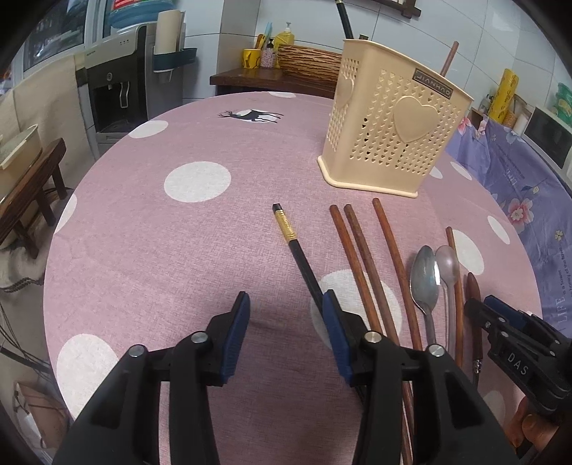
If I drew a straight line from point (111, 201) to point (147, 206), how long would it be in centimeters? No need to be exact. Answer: 5
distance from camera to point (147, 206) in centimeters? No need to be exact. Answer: 17
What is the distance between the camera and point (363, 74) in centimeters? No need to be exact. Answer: 13
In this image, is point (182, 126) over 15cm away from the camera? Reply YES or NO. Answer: YES.
